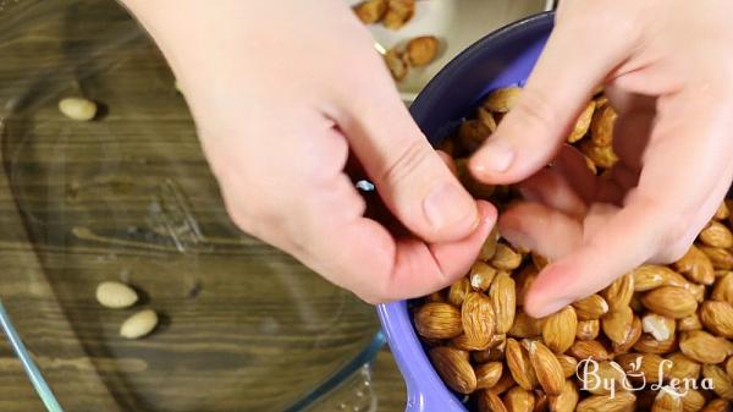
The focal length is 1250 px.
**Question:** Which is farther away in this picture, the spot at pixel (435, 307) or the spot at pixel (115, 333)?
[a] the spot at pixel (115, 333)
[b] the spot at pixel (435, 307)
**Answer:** [a] the spot at pixel (115, 333)

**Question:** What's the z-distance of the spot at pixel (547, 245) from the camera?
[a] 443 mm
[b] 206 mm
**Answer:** [a] 443 mm

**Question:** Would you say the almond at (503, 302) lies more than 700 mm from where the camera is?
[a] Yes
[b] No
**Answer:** [b] No

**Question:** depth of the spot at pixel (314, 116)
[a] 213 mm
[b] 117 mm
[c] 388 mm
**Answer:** [c] 388 mm

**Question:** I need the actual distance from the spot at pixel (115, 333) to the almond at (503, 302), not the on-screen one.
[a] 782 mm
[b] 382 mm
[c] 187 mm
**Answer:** [c] 187 mm

